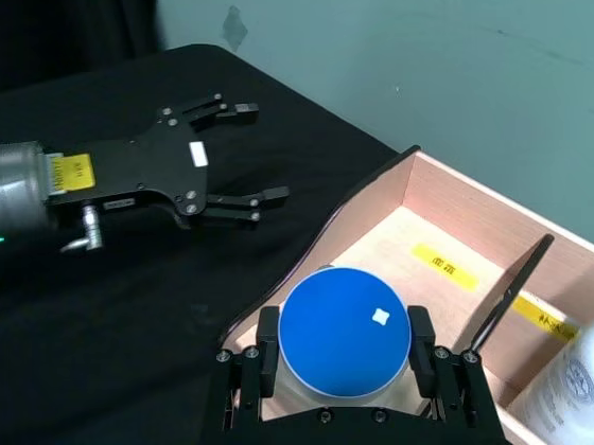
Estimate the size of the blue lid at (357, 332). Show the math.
True size ≈ 4.6 cm
Edges: (279, 332), (409, 332)
Apparent size = 409 - 279 = 130 px
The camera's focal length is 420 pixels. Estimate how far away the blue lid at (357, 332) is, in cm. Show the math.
Distance from the camera = focal length * true size / apparent size = 420 * 4.6 / 130 = 14.9 cm
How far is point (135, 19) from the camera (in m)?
0.81
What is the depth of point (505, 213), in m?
0.28
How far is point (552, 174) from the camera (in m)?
0.42
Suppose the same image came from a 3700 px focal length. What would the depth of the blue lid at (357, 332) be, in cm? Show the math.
Distance from the camera = focal length * true size / apparent size = 3700 * 4.6 / 130 = 130.9 cm
